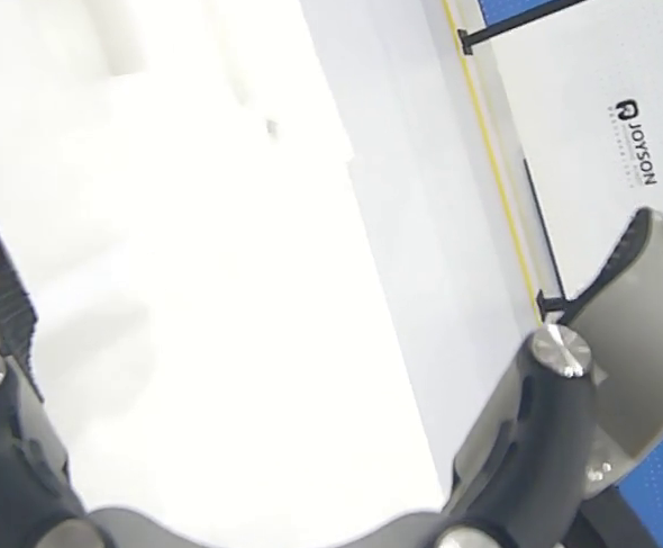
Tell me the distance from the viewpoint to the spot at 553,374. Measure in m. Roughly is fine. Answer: 0.09
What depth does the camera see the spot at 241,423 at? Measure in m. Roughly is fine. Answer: 0.29
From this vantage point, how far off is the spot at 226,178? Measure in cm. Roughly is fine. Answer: 24
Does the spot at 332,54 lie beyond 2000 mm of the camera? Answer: no
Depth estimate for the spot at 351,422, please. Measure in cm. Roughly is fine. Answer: 37
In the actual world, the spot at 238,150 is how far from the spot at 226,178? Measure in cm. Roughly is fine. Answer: 2
